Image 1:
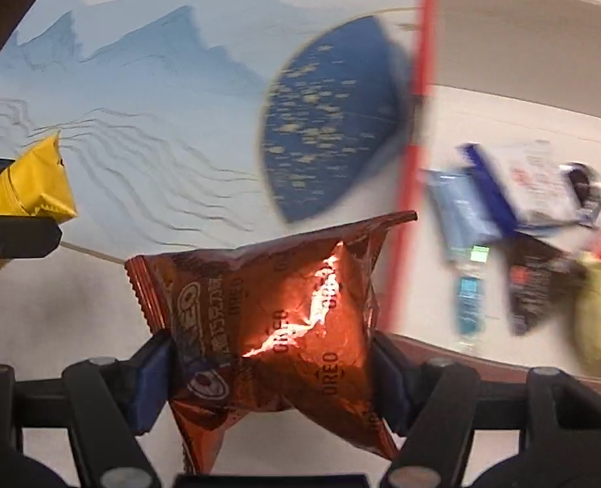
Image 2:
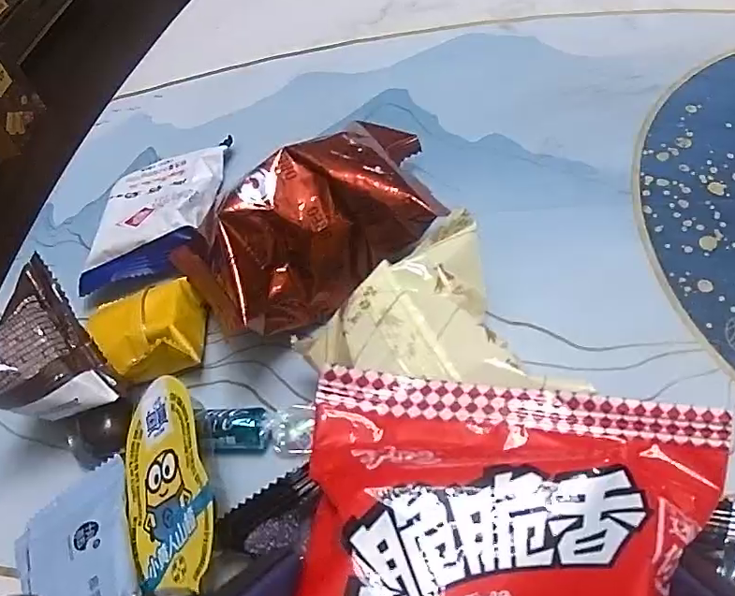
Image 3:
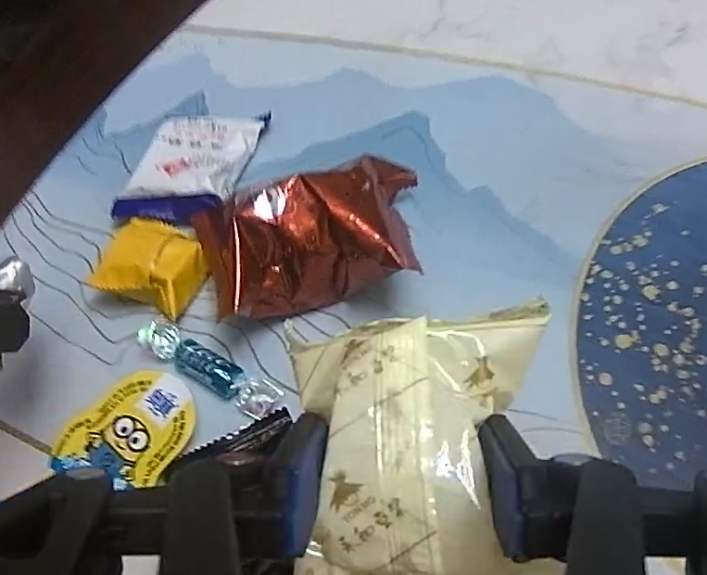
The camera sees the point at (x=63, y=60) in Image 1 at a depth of 39.8cm.
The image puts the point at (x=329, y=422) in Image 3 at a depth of 13.8cm.
